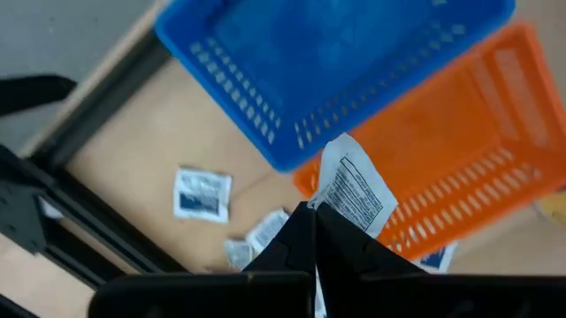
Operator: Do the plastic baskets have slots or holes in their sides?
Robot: Yes, the baskets have rows of slots in their sides.
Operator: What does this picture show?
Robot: A dark gripper holds a small white packet with dark print near a blue basket and an orange basket, with more white packets lying on a light brown surface.
Operator: How far is the spot at pixel x=25, y=173 from me, looking through this camera? A rough figure will do. Reply in plain English.
Robot: It's 8 inches away.
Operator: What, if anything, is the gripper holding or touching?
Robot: It is holding a small white packet with dark print on it.
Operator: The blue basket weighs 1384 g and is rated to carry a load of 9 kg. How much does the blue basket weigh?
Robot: 1384 g
Operator: What depth does the camera see the spot at pixel x=464, y=160 at? A rough figure will do. Reply in plain English.
Robot: Roughly 9 inches.
Operator: the depth at the orange bin at x=461, y=177? A rough figure will do. Reply in plain English.
Robot: The camera is 9 inches from the orange bin at x=461, y=177.
